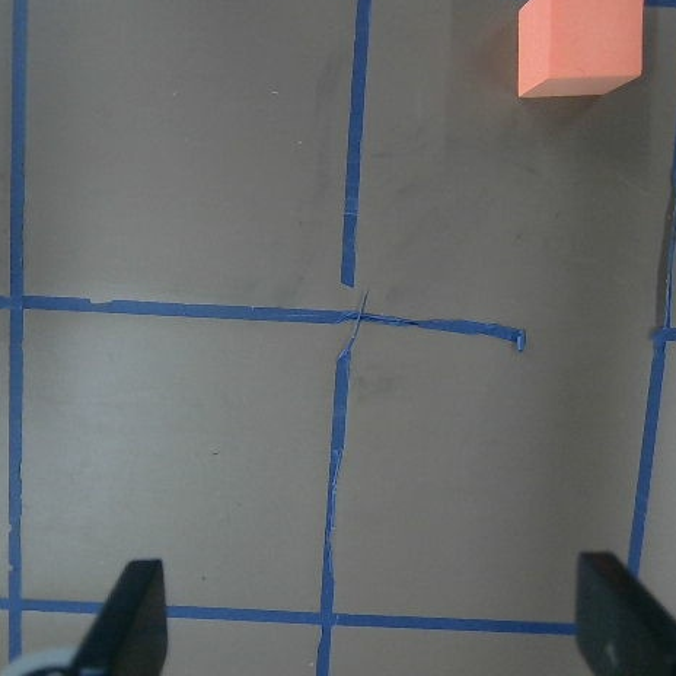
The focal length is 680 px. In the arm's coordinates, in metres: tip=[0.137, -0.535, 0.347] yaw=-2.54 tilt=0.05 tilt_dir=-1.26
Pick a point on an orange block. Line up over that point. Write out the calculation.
Orange block: at (583, 37)
Where the gripper would land: (329, 381)
Error right in the picture ≈ 0.162 m
Error up in the picture ≈ 0.224 m
Picture right, in the arm's axes = (cos(yaw), sin(yaw)) = (cos(-2.54), sin(-2.54)) = (-0.824, -0.566)
Picture up, in the arm's axes = (-sin(yaw), cos(yaw)) = (0.566, -0.824)
Move = error right * picture right + error up * picture up = 0.162 * (-0.824, -0.566) + 0.224 * (0.566, -0.824) = (-0.007, -0.276) m
Goal = tip + move = (0.137, -0.535) + (-0.007, -0.276) = (0.130, -0.811) m
Length of the move = sqrt((-0.007)^2 + (-0.276)^2) = 0.276 m
Lined up to begin with (within 0.02 m)? 0.276 >= 0.02, so no
